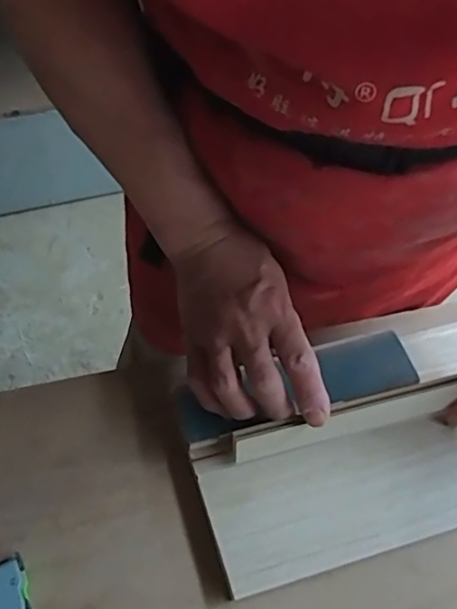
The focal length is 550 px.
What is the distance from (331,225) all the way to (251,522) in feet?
0.748

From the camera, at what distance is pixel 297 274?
1.539 ft

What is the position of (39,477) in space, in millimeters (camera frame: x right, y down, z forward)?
(-155, 142, 433)

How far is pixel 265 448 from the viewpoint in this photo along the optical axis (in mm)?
440

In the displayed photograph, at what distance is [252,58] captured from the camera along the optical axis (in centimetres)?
31.4

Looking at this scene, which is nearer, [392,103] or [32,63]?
[392,103]

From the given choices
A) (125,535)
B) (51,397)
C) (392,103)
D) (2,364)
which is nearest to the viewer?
(392,103)

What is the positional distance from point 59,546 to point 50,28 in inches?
14.45

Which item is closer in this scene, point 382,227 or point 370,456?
point 382,227

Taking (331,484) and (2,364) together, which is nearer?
(331,484)

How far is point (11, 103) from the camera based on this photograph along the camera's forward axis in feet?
4.108

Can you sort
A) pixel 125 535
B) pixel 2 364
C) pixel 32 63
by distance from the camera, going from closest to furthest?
pixel 32 63, pixel 125 535, pixel 2 364

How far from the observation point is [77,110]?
15.52 inches

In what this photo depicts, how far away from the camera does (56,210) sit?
1.503m

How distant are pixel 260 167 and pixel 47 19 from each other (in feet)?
0.535

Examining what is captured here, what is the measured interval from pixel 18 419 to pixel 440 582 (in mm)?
361

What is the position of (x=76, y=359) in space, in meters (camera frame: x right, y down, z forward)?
(-0.375, 0.136, 1.326)

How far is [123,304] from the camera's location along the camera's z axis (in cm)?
140.0

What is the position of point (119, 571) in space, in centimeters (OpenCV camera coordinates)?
(-8.3, 20.5, 40.4)

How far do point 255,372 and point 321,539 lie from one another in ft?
0.467

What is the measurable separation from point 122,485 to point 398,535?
0.220m

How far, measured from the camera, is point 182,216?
427mm

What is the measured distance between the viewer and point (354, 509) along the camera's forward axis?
1.403ft
